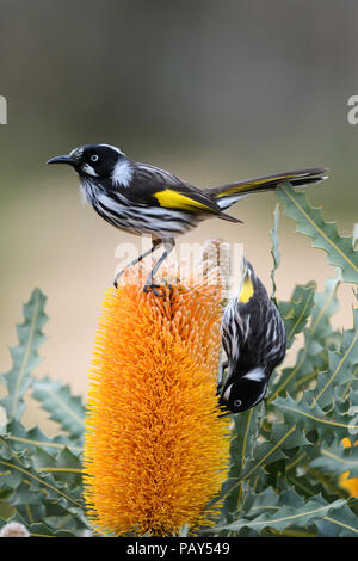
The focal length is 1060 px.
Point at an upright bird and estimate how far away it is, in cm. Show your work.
Location: (160, 197)
Opposite edges: (48, 161), (322, 178)
Apparent span = √((322 - 48)² + (178 - 161)²) = 275 px
Actual span ≈ 17.0 cm
Distance = focal length · actual span / apparent span = 1060 · 17.0 / 275 = 65.5 cm
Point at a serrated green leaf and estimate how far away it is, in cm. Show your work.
Location: (289, 516)
Opposite edges: (217, 529), (344, 504)
Apparent span = √((344 - 217)² + (529 - 504)²) = 129 px
Actual span ≈ 7.8 cm
Distance = focal length · actual span / apparent span = 1060 · 7.8 / 129 = 64.1 cm
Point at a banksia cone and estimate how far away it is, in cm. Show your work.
Location: (156, 410)
Opposite edges: (147, 531), (171, 271)
Apparent span = √((171 - 147)² + (531 - 271)²) = 261 px
Actual span ≈ 16.2 cm
Distance = focal length · actual span / apparent span = 1060 · 16.2 / 261 = 65.8 cm
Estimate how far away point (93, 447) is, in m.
0.674
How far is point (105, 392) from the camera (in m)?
0.664
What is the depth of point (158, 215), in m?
0.647
